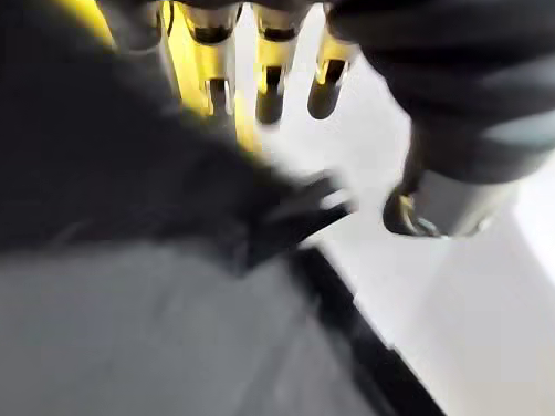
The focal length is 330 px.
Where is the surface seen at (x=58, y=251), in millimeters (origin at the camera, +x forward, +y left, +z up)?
(140, 95, -19)

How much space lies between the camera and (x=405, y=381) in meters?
0.185

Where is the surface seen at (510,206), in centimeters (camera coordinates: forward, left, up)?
(47.4, -32.0, 0.3)

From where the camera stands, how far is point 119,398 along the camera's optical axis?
4.81 inches

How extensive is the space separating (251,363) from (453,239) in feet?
1.364

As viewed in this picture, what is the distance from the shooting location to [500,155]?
60 mm

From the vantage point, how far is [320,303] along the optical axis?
20.5 cm

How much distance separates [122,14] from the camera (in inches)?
2.98

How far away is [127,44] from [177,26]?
57 mm

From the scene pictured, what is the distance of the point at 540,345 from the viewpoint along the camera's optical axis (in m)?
0.451

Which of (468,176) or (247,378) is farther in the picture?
(247,378)

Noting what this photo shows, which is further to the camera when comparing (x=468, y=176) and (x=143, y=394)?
(x=143, y=394)

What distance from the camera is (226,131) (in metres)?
0.175

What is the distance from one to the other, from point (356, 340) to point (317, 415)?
3.8cm

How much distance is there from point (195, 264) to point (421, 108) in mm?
138

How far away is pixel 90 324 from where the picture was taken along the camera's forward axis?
0.132m

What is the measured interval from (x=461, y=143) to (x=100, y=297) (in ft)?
0.458

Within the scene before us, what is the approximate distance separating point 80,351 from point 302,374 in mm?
95

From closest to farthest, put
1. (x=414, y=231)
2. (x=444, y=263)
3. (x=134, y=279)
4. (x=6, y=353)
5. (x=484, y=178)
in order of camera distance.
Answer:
(x=484, y=178) < (x=414, y=231) < (x=6, y=353) < (x=134, y=279) < (x=444, y=263)

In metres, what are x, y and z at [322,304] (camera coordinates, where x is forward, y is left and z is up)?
(0.205, -0.027, -0.058)

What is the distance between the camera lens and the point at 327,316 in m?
0.201

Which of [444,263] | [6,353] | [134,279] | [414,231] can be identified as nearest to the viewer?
[414,231]

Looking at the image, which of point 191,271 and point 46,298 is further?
point 191,271
